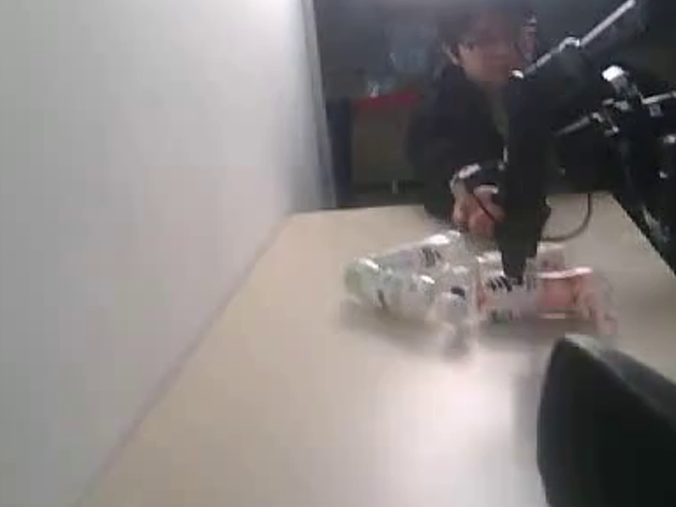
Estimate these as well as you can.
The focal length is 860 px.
Operator: Give the pixel coordinates of a person. It may not be in the frame, in which case answer "none".
Robot: [476, 90]
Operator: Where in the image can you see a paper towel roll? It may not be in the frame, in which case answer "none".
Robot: none
